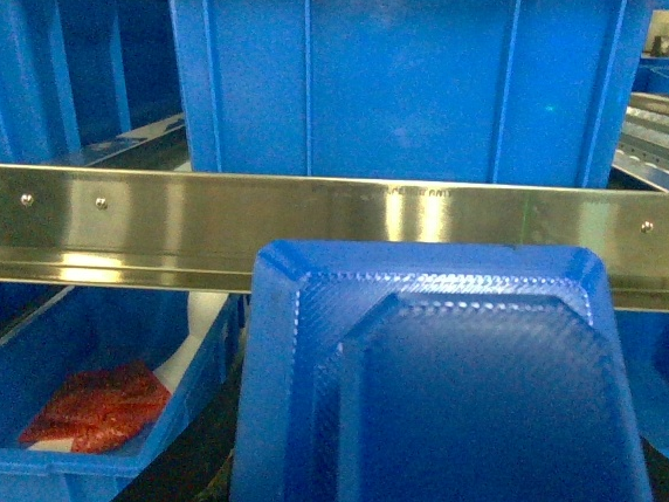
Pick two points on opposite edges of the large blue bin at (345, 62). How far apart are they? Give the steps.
Physical size ≈ 31.2 cm
Endpoints: (178, 57), (634, 71)
Apparent size = √((634 − 178)² + (71 − 57)²) = 456 px
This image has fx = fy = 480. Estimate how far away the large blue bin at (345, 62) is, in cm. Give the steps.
Distance from the camera = focal length × physical size / apparent size = 480 × 31.2 / 456 = 32.8 cm
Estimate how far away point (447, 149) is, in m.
0.344
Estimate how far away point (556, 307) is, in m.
0.069
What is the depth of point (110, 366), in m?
0.979
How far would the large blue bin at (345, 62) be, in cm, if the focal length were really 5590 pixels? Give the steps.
Distance from the camera = focal length × physical size / apparent size = 5590 × 31.2 / 456 = 382.5 cm
